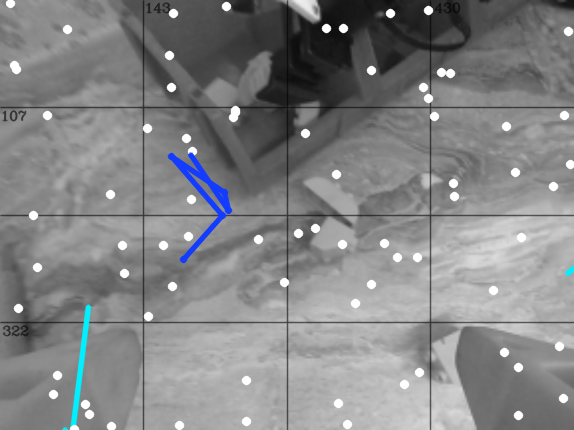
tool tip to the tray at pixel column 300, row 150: 26.4 centimeters
